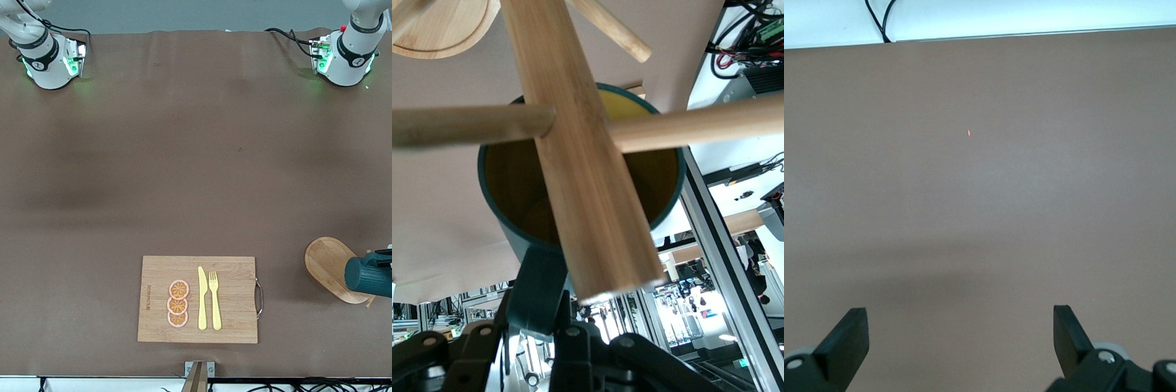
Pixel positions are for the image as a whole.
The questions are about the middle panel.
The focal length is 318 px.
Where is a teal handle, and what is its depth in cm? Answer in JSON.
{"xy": [541, 298], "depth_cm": 12.1}
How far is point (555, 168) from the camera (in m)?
0.093
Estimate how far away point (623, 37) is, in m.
0.176
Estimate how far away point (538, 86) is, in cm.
10.1
